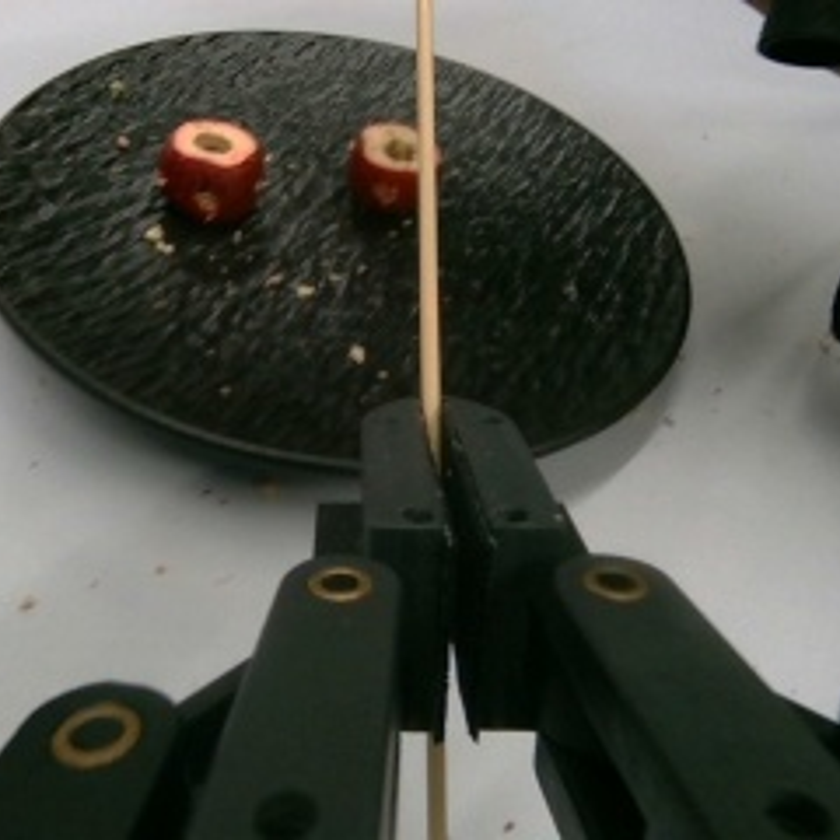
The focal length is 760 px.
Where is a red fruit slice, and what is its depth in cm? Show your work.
Location: (211, 155)
Edge pixels: (159, 171), (264, 171)
Size in pixels = 264 − 159 = 105 px
Actual size ≈ 3.0 cm
Distance = focal length × actual size / size in pixels = 760 × 3.0 / 105 = 21.7 cm
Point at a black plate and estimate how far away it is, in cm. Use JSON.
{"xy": [211, 334], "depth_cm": 19.3}
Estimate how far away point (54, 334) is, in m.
0.171
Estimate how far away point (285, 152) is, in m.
0.257
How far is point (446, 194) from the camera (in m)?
0.257
